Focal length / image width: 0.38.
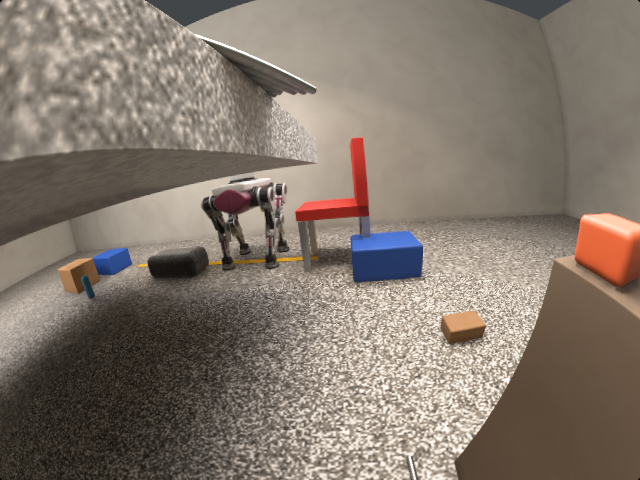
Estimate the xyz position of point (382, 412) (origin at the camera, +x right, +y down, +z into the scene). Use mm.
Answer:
(158, 435, 483)

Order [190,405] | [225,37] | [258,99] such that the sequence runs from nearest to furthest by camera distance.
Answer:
[258,99], [190,405], [225,37]

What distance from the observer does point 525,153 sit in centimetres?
185.5

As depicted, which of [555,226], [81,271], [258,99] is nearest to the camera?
[258,99]

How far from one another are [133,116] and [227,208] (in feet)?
4.24

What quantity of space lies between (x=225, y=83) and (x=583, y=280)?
0.41 meters

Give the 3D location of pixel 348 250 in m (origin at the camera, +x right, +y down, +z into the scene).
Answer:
(0.199, 0.073, 1.670)

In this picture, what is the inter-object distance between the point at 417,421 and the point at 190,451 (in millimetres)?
567

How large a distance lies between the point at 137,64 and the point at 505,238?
2.11 m

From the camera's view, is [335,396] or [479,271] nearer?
[335,396]

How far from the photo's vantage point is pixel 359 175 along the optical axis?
3.912 ft

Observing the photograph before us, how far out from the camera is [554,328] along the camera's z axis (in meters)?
0.15

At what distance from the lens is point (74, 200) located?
0.714 feet

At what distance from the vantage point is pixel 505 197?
2038 millimetres

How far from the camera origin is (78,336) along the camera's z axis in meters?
0.74

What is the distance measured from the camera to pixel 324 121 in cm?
204.3

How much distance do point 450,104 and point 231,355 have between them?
2.60 meters

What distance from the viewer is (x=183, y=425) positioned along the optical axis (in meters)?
0.44

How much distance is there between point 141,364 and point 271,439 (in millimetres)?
608

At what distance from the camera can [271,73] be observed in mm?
272

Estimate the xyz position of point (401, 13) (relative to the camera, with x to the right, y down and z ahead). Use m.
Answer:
(0.836, -2.324, 1.579)

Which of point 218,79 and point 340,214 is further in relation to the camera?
point 340,214

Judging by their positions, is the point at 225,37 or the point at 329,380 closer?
the point at 329,380
